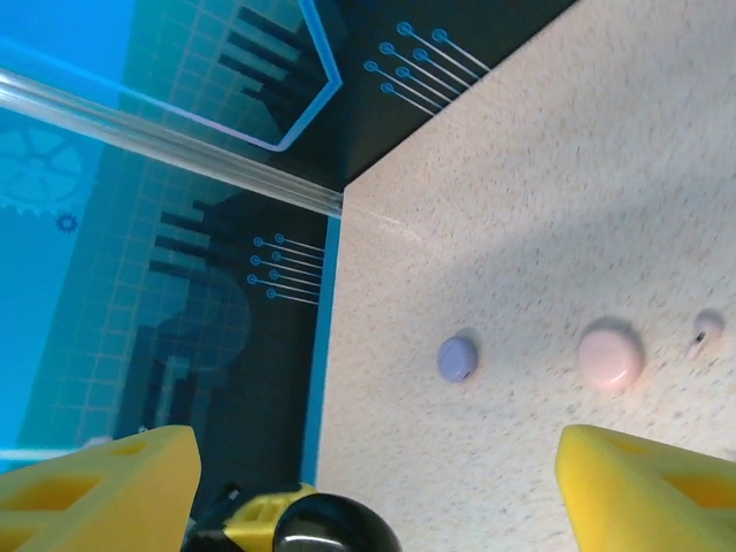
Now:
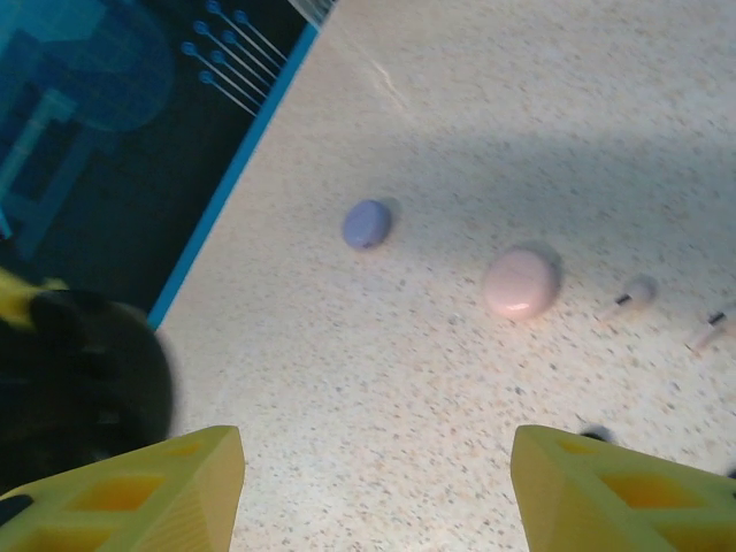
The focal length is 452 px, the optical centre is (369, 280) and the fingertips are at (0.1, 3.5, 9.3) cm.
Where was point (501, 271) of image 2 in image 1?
[588, 353]
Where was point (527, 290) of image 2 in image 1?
[617, 360]
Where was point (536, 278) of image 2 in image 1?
[619, 348]
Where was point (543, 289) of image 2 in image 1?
[630, 353]
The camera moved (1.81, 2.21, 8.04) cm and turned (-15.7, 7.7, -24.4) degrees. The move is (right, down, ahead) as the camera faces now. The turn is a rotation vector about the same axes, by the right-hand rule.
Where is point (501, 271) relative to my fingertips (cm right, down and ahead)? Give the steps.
Match in image 1: (588, 353)
Lens distortion: small, but the shift is too small to rely on once the turn is undone
Estimated depth ≈ 30.3 cm
Right of the camera = (x - centre x) × depth / focal length = (501 - 369) × 30.3 / 452 = 8.8 cm
Down from the camera = (y - centre y) × depth / focal length = (271 - 280) × 30.3 / 452 = -0.6 cm
From the fingertips = (right, down, depth) - fingertips = (8.8, -0.6, 30.3) - (0.1, 3.5, 9.3) = (8.7, -4.1, 21.0) cm
Would the fingertips close on that exact spot? no
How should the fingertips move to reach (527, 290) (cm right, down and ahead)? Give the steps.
Match in image 1: (617, 360)
Lens distortion: small, but the shift is too small to rely on once the turn is undone
Estimated depth ≈ 28.6 cm
Right of the camera = (x - centre x) × depth / focal length = (527 - 369) × 28.6 / 452 = 10.0 cm
Down from the camera = (y - centre y) × depth / focal length = (290 - 280) × 28.6 / 452 = 0.6 cm
From the fingertips = (right, down, depth) - fingertips = (10.0, 0.6, 28.6) - (0.1, 3.5, 9.3) = (9.9, -2.9, 19.3) cm
Would the fingertips close on that exact spot? no
